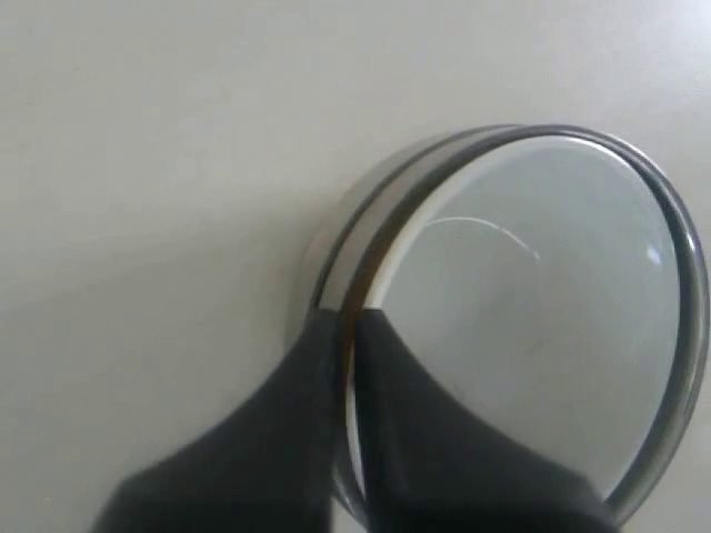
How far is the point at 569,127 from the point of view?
0.851 ft

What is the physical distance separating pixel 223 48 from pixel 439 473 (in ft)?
0.574

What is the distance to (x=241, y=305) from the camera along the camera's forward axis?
0.679 ft

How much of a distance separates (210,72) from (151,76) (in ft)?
0.065

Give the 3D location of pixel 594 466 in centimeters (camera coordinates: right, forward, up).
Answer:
(8.5, 19.5, -8.0)

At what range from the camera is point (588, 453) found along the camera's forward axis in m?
0.198

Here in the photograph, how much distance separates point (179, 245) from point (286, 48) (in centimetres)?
8.3

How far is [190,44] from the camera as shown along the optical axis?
19.2 centimetres

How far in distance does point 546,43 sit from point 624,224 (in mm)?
100

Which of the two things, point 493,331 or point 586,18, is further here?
point 586,18

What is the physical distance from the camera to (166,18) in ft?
0.618

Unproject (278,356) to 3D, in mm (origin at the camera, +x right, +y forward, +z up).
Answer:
(-29, 214, -45)

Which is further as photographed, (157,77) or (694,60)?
(694,60)

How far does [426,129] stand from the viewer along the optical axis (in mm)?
231

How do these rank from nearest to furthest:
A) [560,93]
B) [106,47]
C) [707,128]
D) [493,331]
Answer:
[106,47] → [493,331] → [560,93] → [707,128]

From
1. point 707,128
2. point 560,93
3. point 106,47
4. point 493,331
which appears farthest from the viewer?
point 707,128

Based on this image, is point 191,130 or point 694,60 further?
point 694,60

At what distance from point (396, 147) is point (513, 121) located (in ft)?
0.199

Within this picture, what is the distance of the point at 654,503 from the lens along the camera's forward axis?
12.08 inches

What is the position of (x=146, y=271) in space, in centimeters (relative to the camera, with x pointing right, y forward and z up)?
(-7.3, 19.3, -1.0)

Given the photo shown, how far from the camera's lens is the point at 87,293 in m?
0.186

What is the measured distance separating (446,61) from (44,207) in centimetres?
16.2

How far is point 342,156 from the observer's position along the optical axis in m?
0.217
